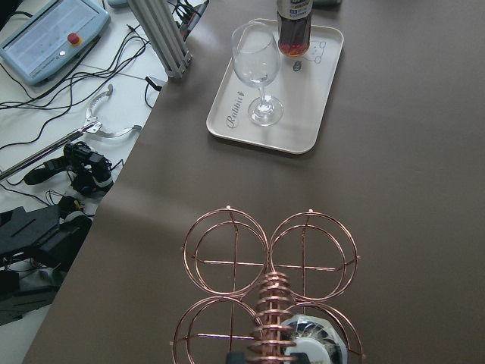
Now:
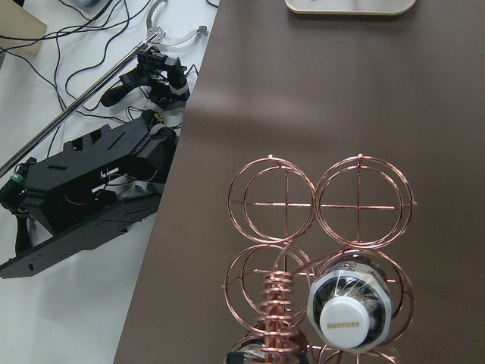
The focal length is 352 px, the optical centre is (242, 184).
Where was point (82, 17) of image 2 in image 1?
[27, 94]
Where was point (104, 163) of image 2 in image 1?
[3, 251]
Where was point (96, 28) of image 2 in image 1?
[37, 107]
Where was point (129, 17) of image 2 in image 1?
[72, 103]
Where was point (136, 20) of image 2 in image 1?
[77, 107]
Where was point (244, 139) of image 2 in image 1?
[149, 244]
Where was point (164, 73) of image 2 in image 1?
[88, 166]
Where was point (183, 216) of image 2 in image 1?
[75, 315]
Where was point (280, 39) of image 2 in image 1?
[197, 155]
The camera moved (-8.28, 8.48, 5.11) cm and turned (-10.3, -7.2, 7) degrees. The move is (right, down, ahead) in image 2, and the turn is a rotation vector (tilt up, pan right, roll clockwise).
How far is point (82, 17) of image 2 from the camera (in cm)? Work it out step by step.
Match in image 1: (27, 94)
Lens distortion: small
Without the rotation = (27, 94) rotated by (10.3, 7.2, -7) degrees = (61, 56)
Shift in y = 56 - 17 = 39 px
Pixels from centre = 56 - 184 = -128 px
Depth = (focal length * move down - pixels from centre * move ahead) / shift = (352 * 8.48 - (-128) * 5.11) / 39 = (2984.96 - (-654.08)) / 39 = 3639.04 / 39 = 93.3 cm
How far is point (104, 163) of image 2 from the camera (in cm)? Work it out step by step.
Match in image 1: (3, 251)
Lens distortion: small
Without the rotation = (3, 251) rotated by (10.3, 7.2, -7) degrees = (72, 208)
Shift in y = 208 - 163 = 45 px
Pixels from centre = 208 - 184 = 24 px
Depth = (focal length * move down - pixels from centre * move ahead) / shift = (352 * 8.48 - 24 * 5.11) / 45 = (2984.96 - 122.64) / 45 = 2862.32 / 45 = 63.6 cm
